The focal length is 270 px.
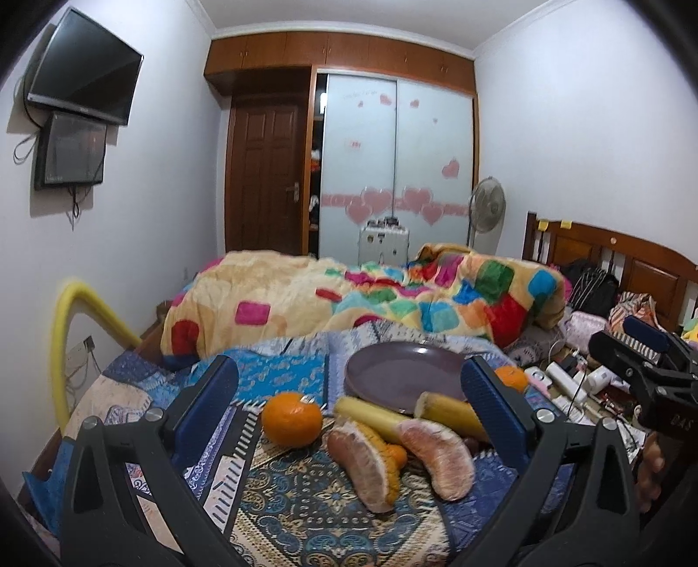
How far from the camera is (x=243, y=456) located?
224mm

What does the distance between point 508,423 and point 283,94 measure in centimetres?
311.6

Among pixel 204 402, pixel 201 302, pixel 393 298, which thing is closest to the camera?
pixel 204 402

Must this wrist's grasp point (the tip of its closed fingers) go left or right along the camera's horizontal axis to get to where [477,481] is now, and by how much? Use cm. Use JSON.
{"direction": "right", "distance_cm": 12.6}

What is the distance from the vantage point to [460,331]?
2.211 feet

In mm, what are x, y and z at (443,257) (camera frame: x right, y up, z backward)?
(415, 104, -1137)

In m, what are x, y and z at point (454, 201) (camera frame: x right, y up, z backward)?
(0.945, 0.727, -2.229)

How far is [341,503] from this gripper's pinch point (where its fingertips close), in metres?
0.171

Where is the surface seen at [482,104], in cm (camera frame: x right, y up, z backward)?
(124.7, 166.9, -188.6)

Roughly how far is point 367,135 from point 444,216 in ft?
3.222

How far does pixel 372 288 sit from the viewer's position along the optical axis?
0.941 m

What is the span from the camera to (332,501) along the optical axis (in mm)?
181

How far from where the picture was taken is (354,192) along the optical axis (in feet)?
7.063

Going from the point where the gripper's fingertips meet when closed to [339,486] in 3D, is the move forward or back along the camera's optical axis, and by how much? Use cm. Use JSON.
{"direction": "forward", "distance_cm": 6.8}

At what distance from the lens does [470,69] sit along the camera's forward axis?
1840 mm

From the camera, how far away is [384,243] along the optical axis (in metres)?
1.900

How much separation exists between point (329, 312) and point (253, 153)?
2.456m

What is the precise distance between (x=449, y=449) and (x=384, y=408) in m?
0.099

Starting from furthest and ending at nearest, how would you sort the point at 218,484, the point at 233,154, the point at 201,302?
the point at 233,154 → the point at 201,302 → the point at 218,484

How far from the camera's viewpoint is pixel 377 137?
203.2 cm

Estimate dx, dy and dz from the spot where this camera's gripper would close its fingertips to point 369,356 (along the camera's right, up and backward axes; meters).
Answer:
(0.032, -0.087, -0.294)

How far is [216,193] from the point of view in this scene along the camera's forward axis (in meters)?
2.526

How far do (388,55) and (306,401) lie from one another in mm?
2649

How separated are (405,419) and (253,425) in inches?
7.01

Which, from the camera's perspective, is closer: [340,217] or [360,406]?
[360,406]

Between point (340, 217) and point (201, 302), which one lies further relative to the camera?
point (340, 217)
